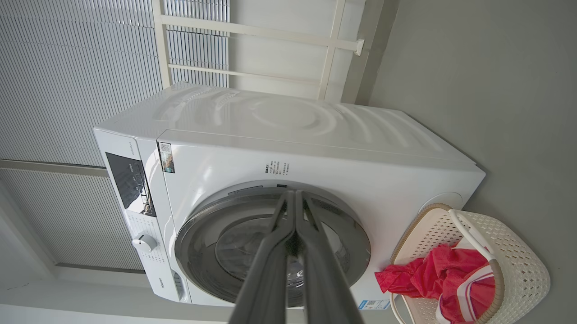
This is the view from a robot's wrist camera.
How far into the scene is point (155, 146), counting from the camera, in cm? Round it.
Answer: 42 centimeters
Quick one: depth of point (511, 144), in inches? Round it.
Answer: 18 inches
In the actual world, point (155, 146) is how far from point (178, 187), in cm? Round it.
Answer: 10 centimeters
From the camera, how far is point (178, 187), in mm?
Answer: 479 millimeters
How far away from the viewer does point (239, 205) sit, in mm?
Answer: 445 millimeters
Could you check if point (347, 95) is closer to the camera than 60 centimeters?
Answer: no
